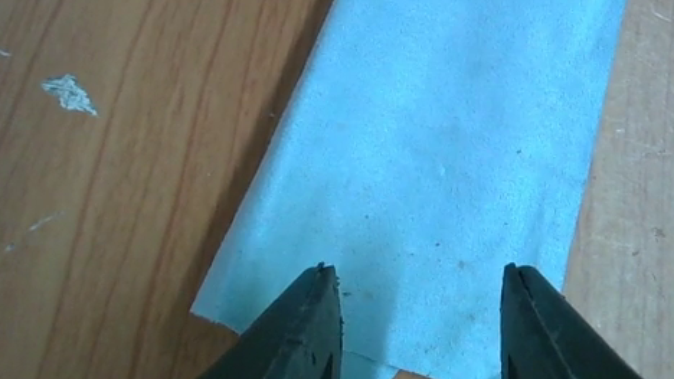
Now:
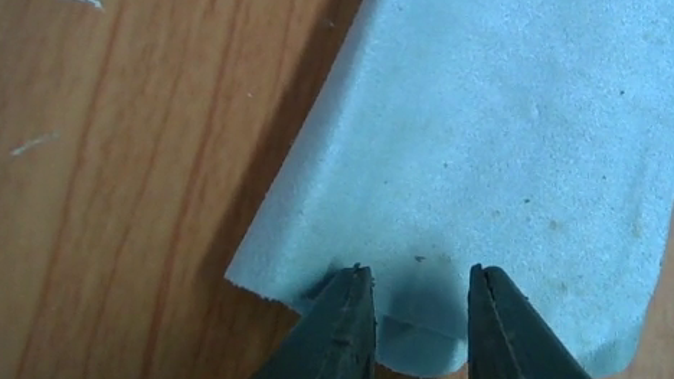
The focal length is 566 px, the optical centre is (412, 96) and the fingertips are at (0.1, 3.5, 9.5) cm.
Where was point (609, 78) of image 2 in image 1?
[507, 140]
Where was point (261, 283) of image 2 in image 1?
[218, 314]
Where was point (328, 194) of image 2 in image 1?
[266, 240]
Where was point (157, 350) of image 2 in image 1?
out of view
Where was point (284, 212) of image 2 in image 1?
[233, 255]
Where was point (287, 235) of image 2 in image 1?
[236, 274]
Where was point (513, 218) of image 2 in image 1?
[425, 259]
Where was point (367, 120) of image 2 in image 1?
[295, 180]
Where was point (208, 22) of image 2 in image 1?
[176, 120]
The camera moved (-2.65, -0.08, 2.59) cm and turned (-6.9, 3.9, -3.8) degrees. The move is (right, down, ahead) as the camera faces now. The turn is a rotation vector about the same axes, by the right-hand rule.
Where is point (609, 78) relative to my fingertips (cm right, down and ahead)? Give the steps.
In image 1: (507, 140)
Lens distortion: small
Without the rotation = (507, 140) rotated by (6.9, -3.9, 3.8) degrees = (467, 77)
Shift in x = 467 − 609 = -142 px
Pixels from centre = 467 − 412 = 55 px
Depth = (focal length × move right − pixels from centre × move ahead) / shift = (566 × (-2.65) − 55 × 2.59) / (-142) = (-1499.9 − 142.45) / (-142) = -1642.35 / (-142) = 11.6 cm
Right of the camera = (x − centre x) × depth / focal length = (609 − 412) × 11.6 / 566 = 4.0 cm
Down from the camera = (y − centre y) × depth / focal length = (78 − 96) × 11.6 / 566 = -0.4 cm
From the fingertips = (right, down, depth) − fingertips = (4.0, -0.4, 11.6) − (0.1, 3.5, 9.5) = (3.9, -3.9, 2.1) cm
Between the fingers? no
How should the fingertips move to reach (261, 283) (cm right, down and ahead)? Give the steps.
In image 1: (218, 314)
Lens distortion: small
Without the rotation = (218, 314) rotated by (6.9, -3.9, 3.8) degrees = (170, 229)
Shift in x = 170 − 261 = -91 px
Pixels from centre = 170 − 412 = -242 px
Depth = (focal length × move right − pixels from centre × move ahead) / shift = (566 × (-2.65) − (-242) × 2.59) / (-91) = (-1499.9 − (-626.78)) / (-91) = -873.12 / (-91) = 9.6 cm
Right of the camera = (x − centre x) × depth / focal length = (261 − 412) × 9.6 / 566 = -2.6 cm
Down from the camera = (y − centre y) × depth / focal length = (283 − 96) × 9.6 / 566 = 3.2 cm
From the fingertips = (right, down, depth) − fingertips = (-2.6, 3.2, 9.6) − (0.1, 3.5, 9.5) = (-2.7, -0.3, 0.1) cm
Between the fingers? maybe
